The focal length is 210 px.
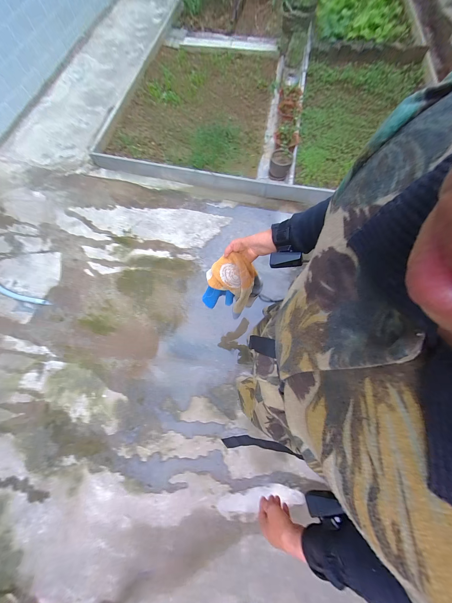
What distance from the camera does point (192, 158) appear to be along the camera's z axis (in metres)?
1.953

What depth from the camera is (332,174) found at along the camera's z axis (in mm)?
1721

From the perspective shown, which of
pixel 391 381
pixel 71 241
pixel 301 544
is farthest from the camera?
pixel 71 241

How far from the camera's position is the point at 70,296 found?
155.5 cm

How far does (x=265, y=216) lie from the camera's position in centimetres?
172.4

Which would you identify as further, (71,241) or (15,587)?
(71,241)

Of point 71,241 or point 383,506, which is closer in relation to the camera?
point 383,506

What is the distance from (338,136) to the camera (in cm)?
185.6

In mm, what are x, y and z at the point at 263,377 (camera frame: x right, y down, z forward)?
(65, 132, 367)

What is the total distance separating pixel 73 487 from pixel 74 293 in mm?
1181

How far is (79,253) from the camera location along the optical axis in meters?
1.692

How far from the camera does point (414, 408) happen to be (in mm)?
120

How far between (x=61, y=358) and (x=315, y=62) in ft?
10.474

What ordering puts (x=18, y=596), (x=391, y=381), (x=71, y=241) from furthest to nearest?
(x=71, y=241) → (x=18, y=596) → (x=391, y=381)

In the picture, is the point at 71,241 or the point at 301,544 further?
the point at 71,241

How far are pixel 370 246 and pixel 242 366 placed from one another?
49.93 inches

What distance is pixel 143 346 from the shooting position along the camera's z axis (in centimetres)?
139.1

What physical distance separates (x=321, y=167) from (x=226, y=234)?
3.322 feet

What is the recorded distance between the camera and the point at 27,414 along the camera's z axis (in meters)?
1.276

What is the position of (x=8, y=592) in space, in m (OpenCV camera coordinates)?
(-1.039, 1.391, 1.004)

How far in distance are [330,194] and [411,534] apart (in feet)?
6.120

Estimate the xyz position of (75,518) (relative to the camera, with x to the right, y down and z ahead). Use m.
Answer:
(-0.773, 1.112, 1.079)

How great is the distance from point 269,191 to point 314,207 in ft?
4.717
